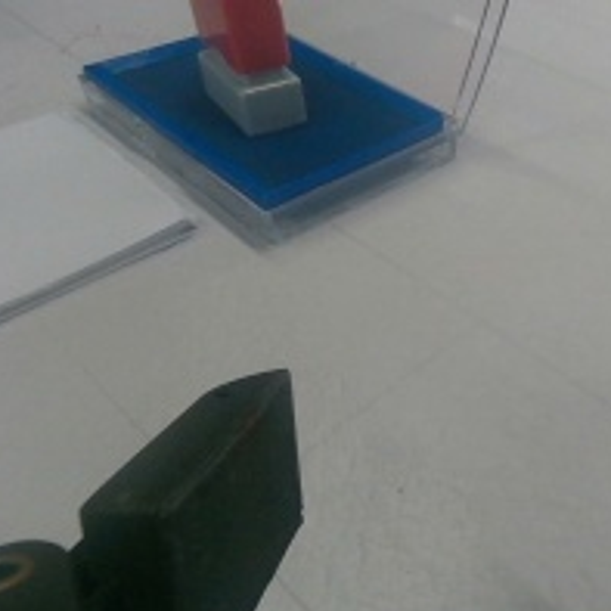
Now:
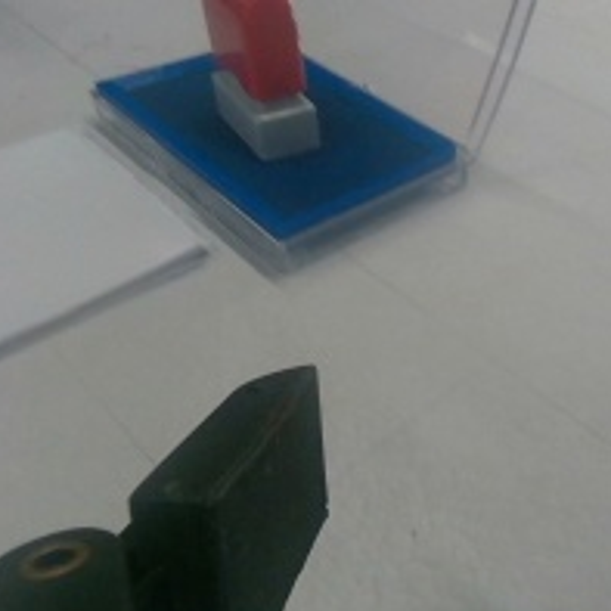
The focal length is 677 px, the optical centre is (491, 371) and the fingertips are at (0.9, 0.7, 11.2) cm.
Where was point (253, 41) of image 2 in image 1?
[235, 16]
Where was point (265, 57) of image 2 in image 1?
[247, 31]
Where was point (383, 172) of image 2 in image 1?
[369, 143]
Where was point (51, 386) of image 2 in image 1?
[36, 356]
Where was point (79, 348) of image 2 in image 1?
[64, 320]
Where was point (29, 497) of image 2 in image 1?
[14, 465]
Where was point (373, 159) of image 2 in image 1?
[360, 131]
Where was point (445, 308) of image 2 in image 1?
[434, 274]
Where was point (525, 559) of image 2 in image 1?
[516, 514]
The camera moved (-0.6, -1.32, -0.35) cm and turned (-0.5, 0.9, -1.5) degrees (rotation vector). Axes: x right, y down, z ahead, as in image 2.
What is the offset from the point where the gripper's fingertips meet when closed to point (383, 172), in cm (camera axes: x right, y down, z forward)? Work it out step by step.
Match in image 1: (369, 143)
Lens distortion: small
Without the rotation = (369, 143) rotated by (0.5, -0.9, 1.5) degrees = (364, 132)
Shift in y = 132 − 172 = -40 px
Pixels from centre = 132 − 371 = -239 px
Depth = (focal length × move down − pixels from centre × move ahead) ÷ shift = (677 × (-1.32) − (-239) × (-0.35)) ÷ (-40) = (-893.64 − 83.65) ÷ (-40) = -977.29 ÷ (-40) = 24.4 cm
Right of the camera = (x − centre x) × depth ÷ focal length = (383 − 491) × 24.4 ÷ 677 = -3.9 cm
Down from the camera = (y − centre y) × depth ÷ focal length = (172 − 371) × 24.4 ÷ 677 = -7.2 cm
From the fingertips = (right, down, depth) − fingertips = (-3.9, -7.2, 24.4) − (0.9, 0.7, 11.2) = (-4.8, -7.9, 13.2) cm
Between the fingers? no
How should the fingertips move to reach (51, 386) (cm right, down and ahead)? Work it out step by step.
Match in image 1: (36, 356)
Lens distortion: small
Without the rotation = (36, 356) rotated by (0.5, -0.9, 1.5) degrees = (21, 338)
Shift in y = 338 − 386 = -48 px
Pixels from centre = 338 − 371 = -33 px
Depth = (focal length × move down − pixels from centre × move ahead) ÷ shift = (677 × (-1.32) − (-33) × (-0.35)) ÷ (-48) = (-893.64 − 11.55) ÷ (-48) = -905.19 ÷ (-48) = 18.9 cm
Right of the camera = (x − centre x) × depth ÷ focal length = (51 − 491) × 18.9 ÷ 677 = -12.3 cm
Down from the camera = (y − centre y) × depth ÷ focal length = (386 − 371) × 18.9 ÷ 677 = 0.4 cm
From the fingertips = (right, down, depth) − fingertips = (-12.3, 0.4, 18.9) − (0.9, 0.7, 11.2) = (-13.2, -0.3, 7.7) cm
Between the fingers? no
